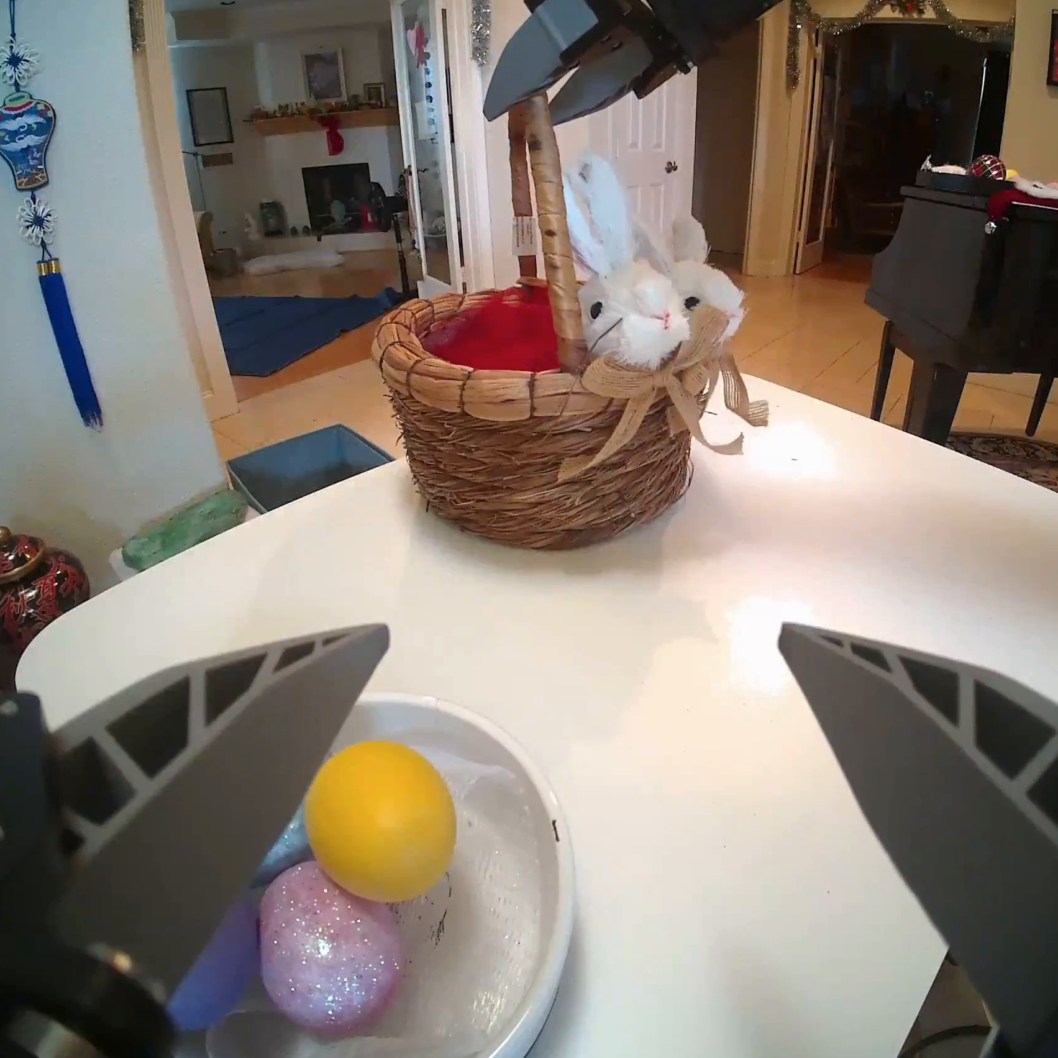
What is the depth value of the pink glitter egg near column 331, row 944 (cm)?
13.9
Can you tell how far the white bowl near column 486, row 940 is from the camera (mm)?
177
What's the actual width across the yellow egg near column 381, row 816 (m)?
0.040
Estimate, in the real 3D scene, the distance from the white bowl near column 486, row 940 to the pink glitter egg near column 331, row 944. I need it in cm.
5.8
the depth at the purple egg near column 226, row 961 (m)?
0.124
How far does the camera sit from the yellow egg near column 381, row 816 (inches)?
5.9
